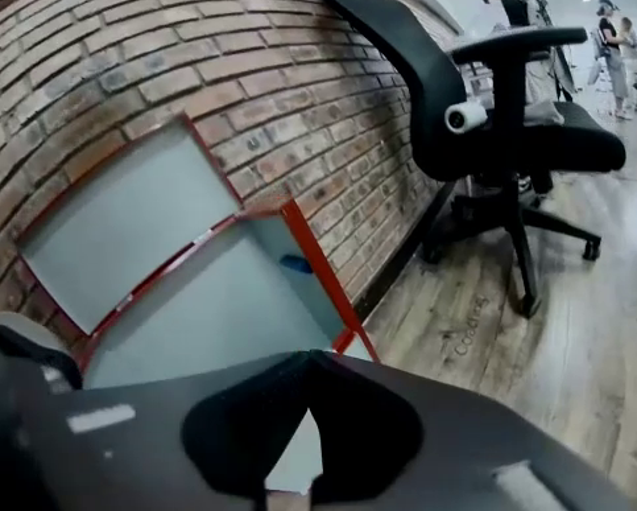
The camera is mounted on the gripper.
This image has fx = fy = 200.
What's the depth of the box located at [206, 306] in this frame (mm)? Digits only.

319

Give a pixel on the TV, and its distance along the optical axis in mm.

not in the image

